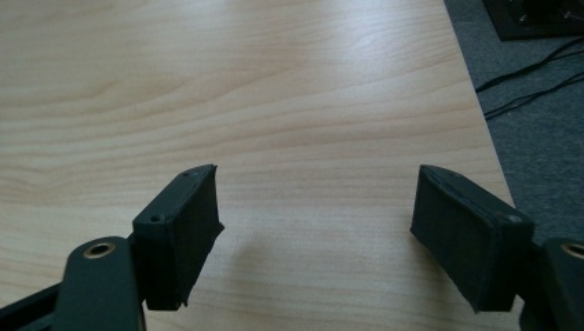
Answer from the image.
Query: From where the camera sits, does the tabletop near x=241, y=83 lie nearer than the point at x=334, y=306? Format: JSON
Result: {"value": false}
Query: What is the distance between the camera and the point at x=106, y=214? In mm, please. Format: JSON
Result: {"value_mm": 133}
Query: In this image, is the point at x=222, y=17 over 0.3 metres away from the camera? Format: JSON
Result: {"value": false}
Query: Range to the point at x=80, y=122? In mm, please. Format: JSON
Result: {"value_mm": 171}
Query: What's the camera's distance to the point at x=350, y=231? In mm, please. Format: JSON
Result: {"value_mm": 112}
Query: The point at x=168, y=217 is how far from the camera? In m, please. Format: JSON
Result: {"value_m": 0.067}
